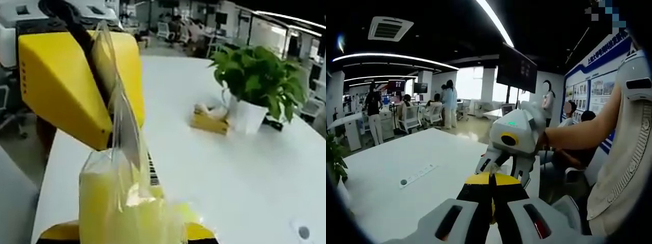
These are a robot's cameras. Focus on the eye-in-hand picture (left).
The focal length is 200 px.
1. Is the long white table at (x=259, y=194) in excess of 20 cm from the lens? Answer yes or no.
yes
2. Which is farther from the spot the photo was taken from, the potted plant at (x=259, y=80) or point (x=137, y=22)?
point (x=137, y=22)
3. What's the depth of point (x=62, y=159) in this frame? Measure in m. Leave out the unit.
0.482
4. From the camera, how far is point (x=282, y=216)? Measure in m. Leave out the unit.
0.400
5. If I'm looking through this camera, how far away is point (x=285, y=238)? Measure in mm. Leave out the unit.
342
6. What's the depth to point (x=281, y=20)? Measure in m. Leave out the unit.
4.492
